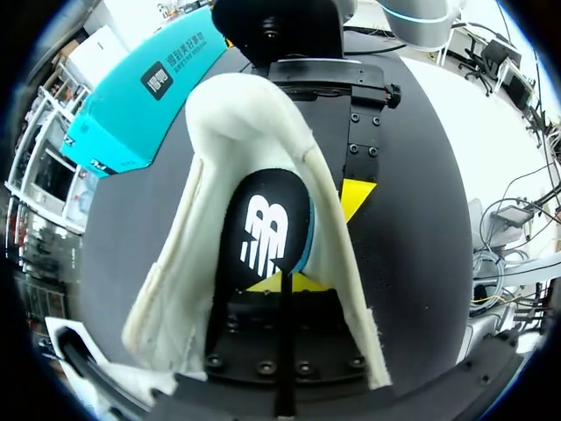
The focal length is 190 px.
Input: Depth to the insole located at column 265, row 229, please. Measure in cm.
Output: Somewhere near 12 centimetres.
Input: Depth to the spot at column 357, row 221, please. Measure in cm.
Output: Somewhere near 14 centimetres.
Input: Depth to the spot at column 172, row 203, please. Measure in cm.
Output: Somewhere near 19 centimetres.
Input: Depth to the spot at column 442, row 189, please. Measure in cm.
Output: Somewhere near 13 centimetres.
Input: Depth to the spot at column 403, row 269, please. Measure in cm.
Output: Somewhere near 12 centimetres.
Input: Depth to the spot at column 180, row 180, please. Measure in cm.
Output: Somewhere near 20 centimetres.
